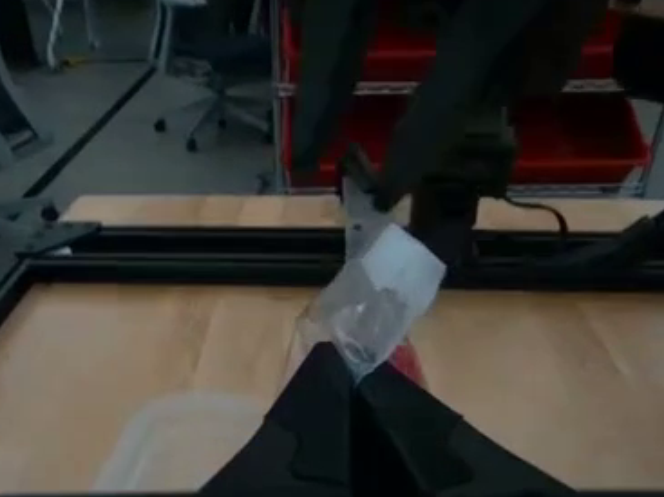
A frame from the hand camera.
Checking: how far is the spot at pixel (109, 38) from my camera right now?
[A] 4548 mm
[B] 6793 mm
A
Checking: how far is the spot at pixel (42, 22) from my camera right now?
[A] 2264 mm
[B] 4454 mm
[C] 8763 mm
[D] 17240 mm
B
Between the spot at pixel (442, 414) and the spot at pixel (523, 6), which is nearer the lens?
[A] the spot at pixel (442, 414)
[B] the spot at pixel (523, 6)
A
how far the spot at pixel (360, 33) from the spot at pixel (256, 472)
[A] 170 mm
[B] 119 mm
B
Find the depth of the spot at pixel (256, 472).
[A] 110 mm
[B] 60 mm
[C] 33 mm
B
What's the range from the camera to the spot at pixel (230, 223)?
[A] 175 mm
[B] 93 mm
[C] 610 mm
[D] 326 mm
C
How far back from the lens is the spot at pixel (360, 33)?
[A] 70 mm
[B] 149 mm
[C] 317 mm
B
